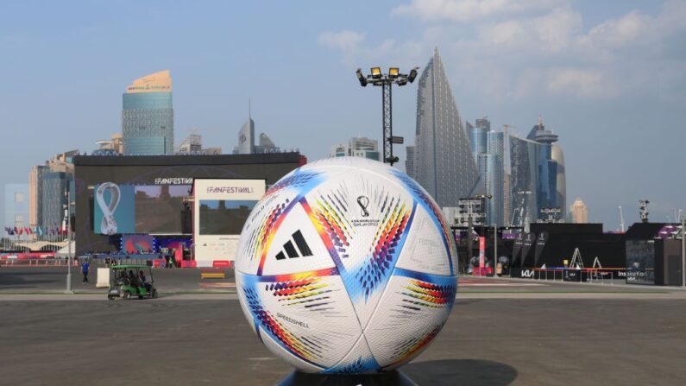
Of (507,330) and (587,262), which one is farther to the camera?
(587,262)

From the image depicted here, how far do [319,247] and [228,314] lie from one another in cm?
2175

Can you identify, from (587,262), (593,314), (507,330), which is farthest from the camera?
(587,262)

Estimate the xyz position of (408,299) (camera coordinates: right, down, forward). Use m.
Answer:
(0.60, 0.97, 7.21)

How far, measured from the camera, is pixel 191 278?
210ft

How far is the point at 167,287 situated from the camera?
4947cm

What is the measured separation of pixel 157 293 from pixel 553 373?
100ft

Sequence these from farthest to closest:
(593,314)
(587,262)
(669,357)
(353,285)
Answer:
(587,262) → (593,314) → (669,357) → (353,285)

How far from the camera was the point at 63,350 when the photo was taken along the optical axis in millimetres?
18438

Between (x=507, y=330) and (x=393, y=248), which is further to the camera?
(x=507, y=330)

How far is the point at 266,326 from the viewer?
751cm

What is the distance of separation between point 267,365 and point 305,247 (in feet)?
29.0

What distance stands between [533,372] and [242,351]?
21.8 ft

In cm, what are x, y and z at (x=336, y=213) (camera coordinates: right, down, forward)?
(-6, 19, 721)

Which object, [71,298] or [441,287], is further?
[71,298]

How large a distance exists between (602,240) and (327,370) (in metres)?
69.3

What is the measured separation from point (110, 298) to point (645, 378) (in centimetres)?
2905

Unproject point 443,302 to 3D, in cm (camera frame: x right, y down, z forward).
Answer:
(97, 106, 762)

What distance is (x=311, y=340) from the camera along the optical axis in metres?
7.21

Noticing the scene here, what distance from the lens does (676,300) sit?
3756cm

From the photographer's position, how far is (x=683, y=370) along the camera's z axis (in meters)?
15.2

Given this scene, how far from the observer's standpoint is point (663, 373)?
14.7 metres

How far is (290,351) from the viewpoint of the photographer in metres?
7.47
